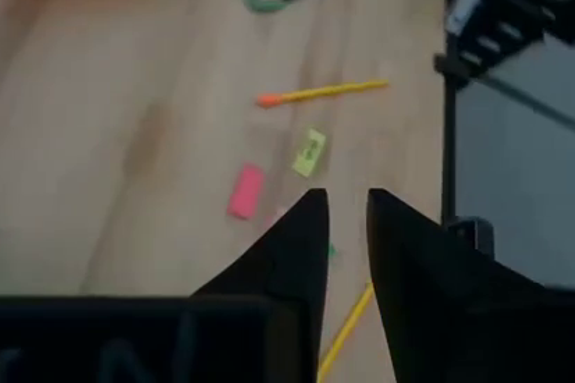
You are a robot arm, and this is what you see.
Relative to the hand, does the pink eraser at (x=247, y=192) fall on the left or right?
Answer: I'd say left.
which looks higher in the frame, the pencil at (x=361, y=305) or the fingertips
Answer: In the frame, the fingertips appear higher than the pencil at (x=361, y=305).
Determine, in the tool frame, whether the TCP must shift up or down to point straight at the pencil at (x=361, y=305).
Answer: To aim directly at the pencil at (x=361, y=305), the end effector must shift, in its own frame, down.
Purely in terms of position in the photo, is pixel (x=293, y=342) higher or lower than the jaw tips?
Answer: In the photo, pixel (x=293, y=342) appears lower than the jaw tips.
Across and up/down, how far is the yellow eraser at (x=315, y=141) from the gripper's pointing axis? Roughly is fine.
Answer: The gripper should go 1 cm to the left and 11 cm down.
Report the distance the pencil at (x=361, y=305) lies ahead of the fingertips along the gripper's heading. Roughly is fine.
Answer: 25 cm along the approach axis.
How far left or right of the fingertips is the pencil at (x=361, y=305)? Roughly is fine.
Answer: 3 cm to the right.
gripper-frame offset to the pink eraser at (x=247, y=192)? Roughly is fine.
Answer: In the end effector's own frame, reaching the pink eraser at (x=247, y=192) takes a move of 7 cm to the left, 14 cm down and 28 cm forward.
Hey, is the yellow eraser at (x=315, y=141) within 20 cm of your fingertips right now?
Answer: no
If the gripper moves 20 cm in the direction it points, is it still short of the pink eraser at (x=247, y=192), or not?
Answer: yes
